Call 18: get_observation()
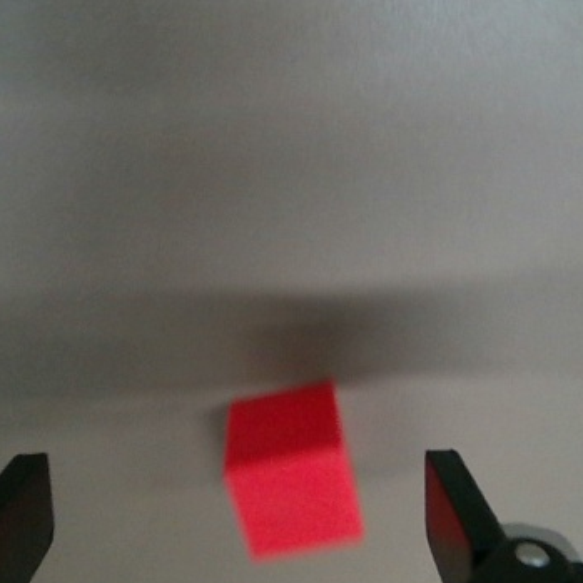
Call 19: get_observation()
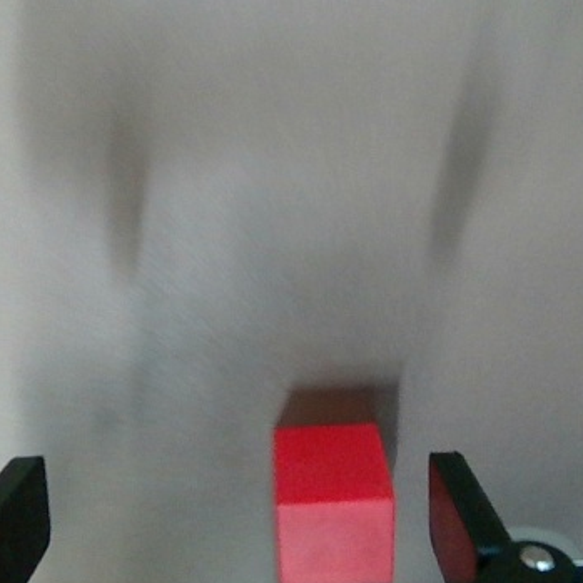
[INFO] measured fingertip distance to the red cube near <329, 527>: 3.3 cm.
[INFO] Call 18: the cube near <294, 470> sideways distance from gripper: Right 1.5 cm.
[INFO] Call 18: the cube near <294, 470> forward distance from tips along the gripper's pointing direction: 1.9 cm.
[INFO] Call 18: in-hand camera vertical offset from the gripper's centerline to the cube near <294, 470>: Down 1.1 cm.
